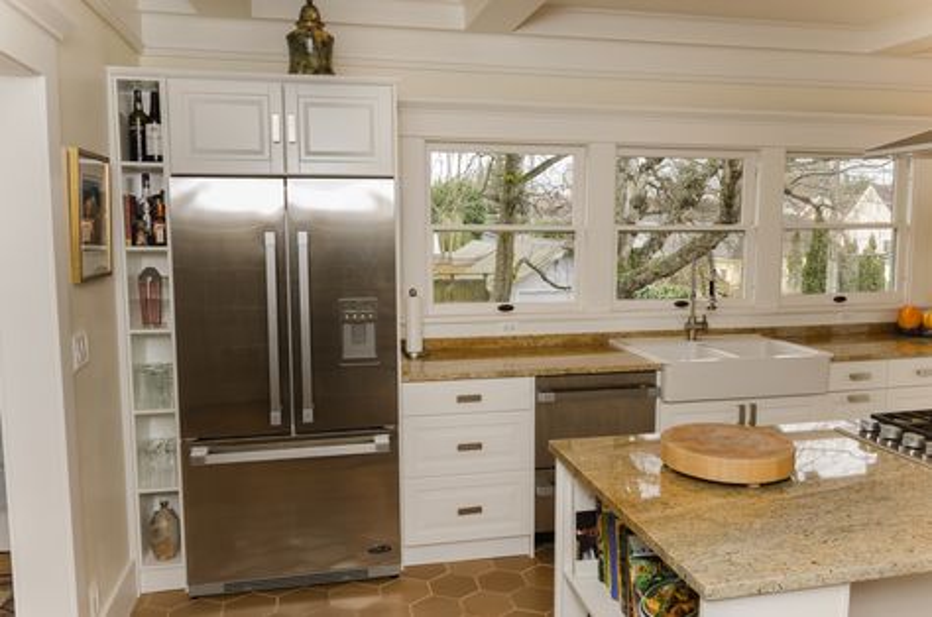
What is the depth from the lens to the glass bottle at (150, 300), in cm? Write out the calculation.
Opposite edges: (150, 266), (150, 327)
True span parallel to the image plane ≈ 26.7 cm
Apparent span = 327 − 266 = 61 px
Focal length ≈ 720 px
Distance = focal length × true span / apparent span = 720 × 26.7 / 61 = 315.1 cm
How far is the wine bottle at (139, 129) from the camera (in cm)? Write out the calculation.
Opposite edges: (138, 89), (135, 161)
True span parallel to the image plane ≈ 30.9 cm
Apparent span = √((138 − 135)² + (161 − 89)²) = 72 px
Distance = focal length × true span / apparent span = 720 × 30.9 / 72 = 309.0 cm
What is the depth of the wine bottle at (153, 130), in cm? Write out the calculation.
Opposite edges: (151, 90), (154, 162)
True span parallel to the image plane ≈ 30.7 cm
Apparent span = √((154 − 151)² + (162 − 90)²) = 72 px
Distance = focal length × true span / apparent span = 720 × 30.7 / 72 = 307.0 cm
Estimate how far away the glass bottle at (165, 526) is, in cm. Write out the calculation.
Opposite edges: (162, 499), (164, 561)
True span parallel to the image plane ≈ 28.0 cm
Apparent span = √((164 − 162)² + (561 − 499)²) = 62 px
Distance = focal length × true span / apparent span = 720 × 28.0 / 62 = 325.2 cm
